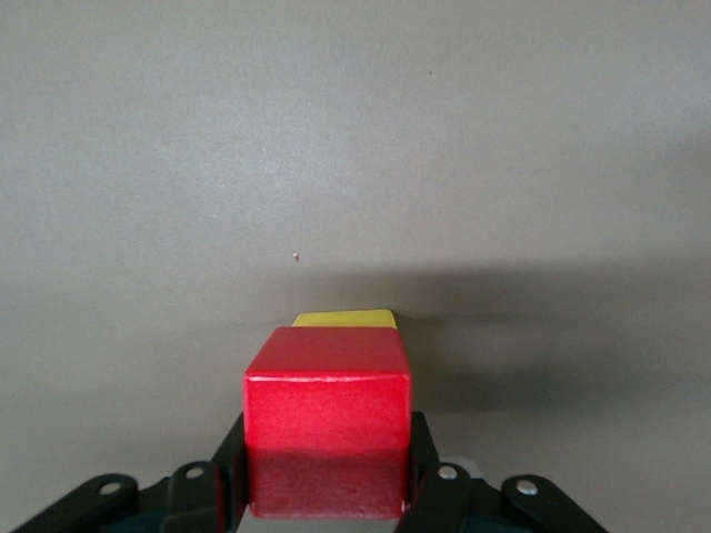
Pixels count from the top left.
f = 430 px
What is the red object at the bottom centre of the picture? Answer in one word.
Block
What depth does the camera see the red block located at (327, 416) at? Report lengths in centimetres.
about 13.5 cm
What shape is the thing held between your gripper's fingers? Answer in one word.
Cube
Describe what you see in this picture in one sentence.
A black gripper holds a red block, with a yellow block just beyond it, over a plain grey surface.
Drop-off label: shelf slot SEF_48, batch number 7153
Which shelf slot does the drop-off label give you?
The label gives shelf slot SEF_48.
